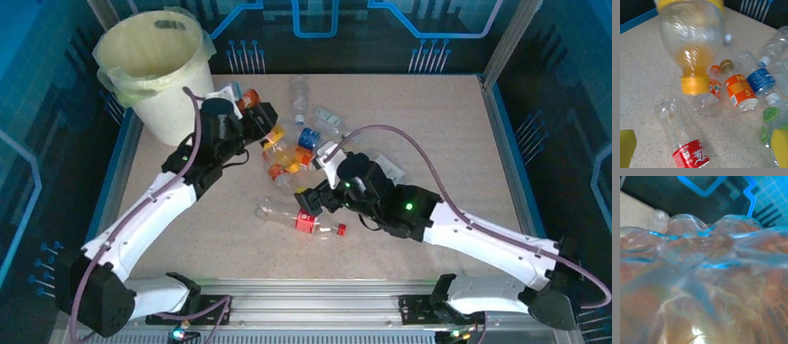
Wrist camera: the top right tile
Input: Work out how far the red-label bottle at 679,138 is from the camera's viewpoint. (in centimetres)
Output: ~31.4 cm
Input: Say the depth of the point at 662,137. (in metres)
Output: ~0.319 m
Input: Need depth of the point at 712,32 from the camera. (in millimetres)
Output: ~134 mm
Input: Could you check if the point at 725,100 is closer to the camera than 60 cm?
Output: Yes
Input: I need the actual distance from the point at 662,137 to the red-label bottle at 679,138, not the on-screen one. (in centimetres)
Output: ~4.3 cm
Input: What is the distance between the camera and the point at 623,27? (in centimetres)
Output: ~56.7 cm
